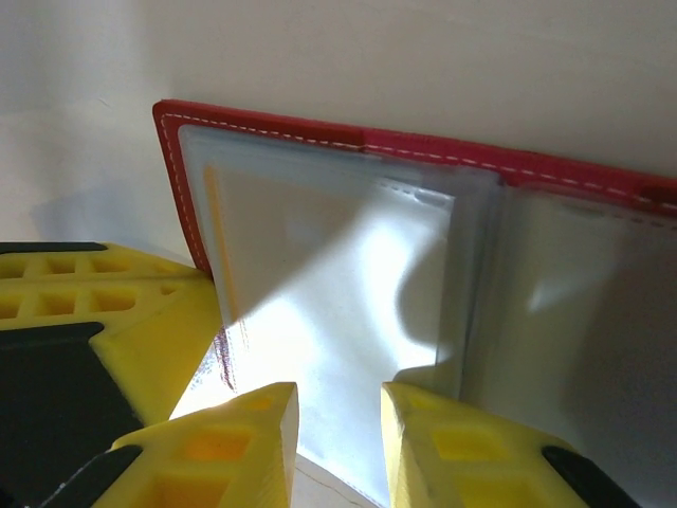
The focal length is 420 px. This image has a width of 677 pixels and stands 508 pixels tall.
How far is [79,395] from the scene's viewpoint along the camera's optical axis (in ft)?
0.301

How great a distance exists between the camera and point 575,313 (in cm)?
6.8

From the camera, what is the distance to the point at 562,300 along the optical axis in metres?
0.068

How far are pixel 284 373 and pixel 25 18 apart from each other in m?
0.134

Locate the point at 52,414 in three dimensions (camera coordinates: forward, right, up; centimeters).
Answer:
(9.1, -6.3, -3.5)

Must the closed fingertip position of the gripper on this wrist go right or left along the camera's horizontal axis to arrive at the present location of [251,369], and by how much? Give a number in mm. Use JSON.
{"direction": "left", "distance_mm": 28}

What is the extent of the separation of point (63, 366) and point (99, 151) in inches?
3.16

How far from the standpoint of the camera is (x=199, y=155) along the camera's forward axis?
9.6 centimetres

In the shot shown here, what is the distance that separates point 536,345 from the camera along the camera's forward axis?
2.92 inches

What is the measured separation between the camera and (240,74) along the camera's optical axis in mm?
89

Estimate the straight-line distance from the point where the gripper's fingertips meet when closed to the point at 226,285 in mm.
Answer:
44

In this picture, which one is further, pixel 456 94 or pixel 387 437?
pixel 387 437

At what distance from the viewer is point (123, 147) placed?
0.422 feet

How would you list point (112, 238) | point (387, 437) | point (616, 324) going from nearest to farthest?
point (616, 324)
point (387, 437)
point (112, 238)

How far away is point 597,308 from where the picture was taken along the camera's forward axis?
6.5 cm

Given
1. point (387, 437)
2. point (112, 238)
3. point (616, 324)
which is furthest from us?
point (112, 238)

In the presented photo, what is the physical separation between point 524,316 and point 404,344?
0.025 m

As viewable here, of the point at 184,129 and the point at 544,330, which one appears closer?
the point at 544,330

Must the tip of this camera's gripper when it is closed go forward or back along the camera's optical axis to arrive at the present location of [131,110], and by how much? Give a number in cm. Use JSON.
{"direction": "forward", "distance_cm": 2.3}

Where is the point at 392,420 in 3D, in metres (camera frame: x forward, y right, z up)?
(0.080, 0.011, -0.032)

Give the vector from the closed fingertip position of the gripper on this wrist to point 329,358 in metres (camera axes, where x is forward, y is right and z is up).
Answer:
(0.012, -0.003, 0.007)

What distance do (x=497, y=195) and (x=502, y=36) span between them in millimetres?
23

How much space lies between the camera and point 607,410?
0.235 ft

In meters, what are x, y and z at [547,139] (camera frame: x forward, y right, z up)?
(0.061, 0.031, 0.017)

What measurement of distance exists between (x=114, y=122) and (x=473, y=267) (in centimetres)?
11.3

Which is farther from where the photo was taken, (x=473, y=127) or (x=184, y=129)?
(x=184, y=129)

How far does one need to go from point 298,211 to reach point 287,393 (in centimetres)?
3.7
